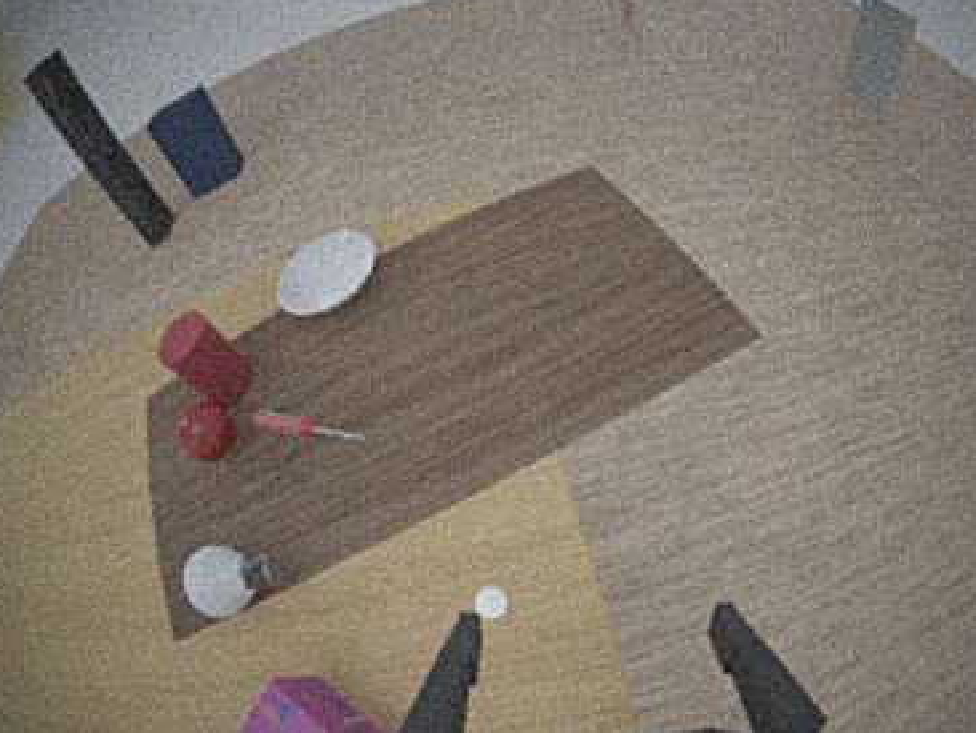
Which is nearer the fingertip pads, the screwdriver or the cylinder?
a. the cylinder b. the screwdriver

b. the screwdriver

Quick one: depth of the ball?
a. 0.347 m b. 0.739 m c. 0.163 m

a. 0.347 m

Check the distance from my fingertips to the coin.
a. 0.178 m b. 0.108 m c. 0.476 m d. 0.291 m

a. 0.178 m

In the wrist-mounted camera's picture, how far above or below the tool's aim does pixel (281, 350) appear?
a. 0.040 m down b. 0.040 m up

b. 0.040 m up

Going 0.07 m along the direction the fingers point: short of the bulb still?
a. No b. Yes

b. Yes

If the gripper moves 0.3 m in the direction it points, is it still short of pixel (300, 451), or not?
a. No b. Yes

a. No

How far from the camera would you say pixel (281, 350) is?
a. 1.732 m b. 0.867 m c. 0.434 m

c. 0.434 m

How far apart sideways are the gripper tips and the ball, and in what direction?
a. 0.304 m left b. 0.304 m right

a. 0.304 m left

